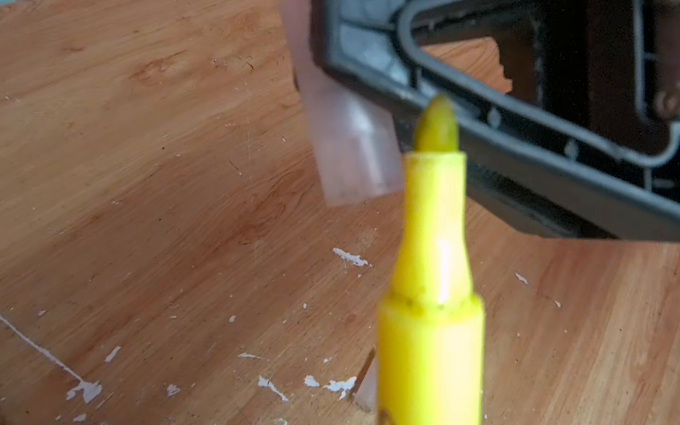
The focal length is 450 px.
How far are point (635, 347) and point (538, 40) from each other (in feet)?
1.012

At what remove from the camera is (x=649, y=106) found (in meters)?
0.080

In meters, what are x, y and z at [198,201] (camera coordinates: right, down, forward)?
(-0.104, -0.009, 0.367)

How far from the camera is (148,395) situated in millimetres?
286

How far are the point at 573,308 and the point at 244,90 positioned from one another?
347mm

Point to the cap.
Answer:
(352,146)

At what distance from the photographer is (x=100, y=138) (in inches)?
15.61

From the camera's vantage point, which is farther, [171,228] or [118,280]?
[171,228]

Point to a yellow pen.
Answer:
(431, 373)

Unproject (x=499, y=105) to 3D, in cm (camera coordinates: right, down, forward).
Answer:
(2.8, -1.8, 7.4)

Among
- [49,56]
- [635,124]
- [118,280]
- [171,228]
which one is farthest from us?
[49,56]

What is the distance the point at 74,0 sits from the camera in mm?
497

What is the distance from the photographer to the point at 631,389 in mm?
296

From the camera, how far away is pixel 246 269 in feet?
1.103

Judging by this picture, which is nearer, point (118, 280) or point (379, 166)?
point (379, 166)

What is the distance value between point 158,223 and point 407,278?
12.81 inches

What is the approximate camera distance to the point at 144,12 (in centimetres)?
49.9

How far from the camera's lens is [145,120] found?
0.412m

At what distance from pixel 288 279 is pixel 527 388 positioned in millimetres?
183
